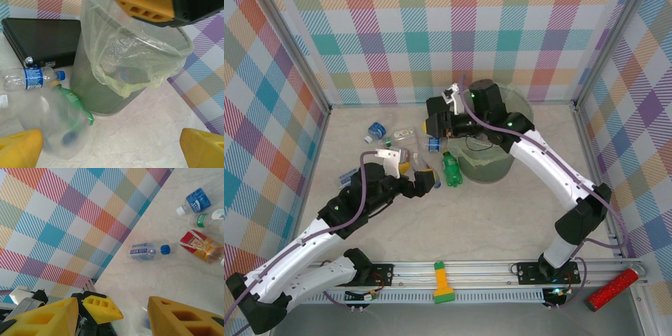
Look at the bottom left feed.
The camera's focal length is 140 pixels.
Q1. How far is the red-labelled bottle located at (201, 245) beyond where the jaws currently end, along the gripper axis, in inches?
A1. About 10 in

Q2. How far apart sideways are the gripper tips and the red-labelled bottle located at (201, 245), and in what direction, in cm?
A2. 23 cm right

